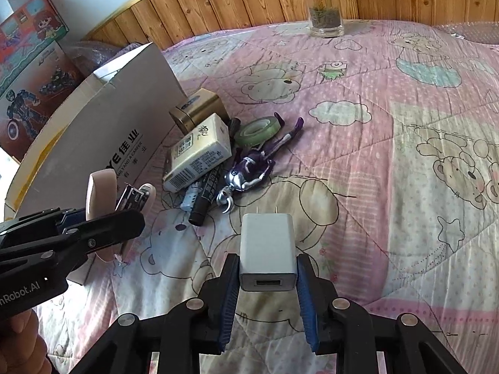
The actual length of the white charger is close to 4.5 centimeters.
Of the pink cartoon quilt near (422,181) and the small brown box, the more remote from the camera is the small brown box.
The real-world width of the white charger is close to 2.9 centimeters.
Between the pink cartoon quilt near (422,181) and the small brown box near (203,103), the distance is 23.1 centimeters.
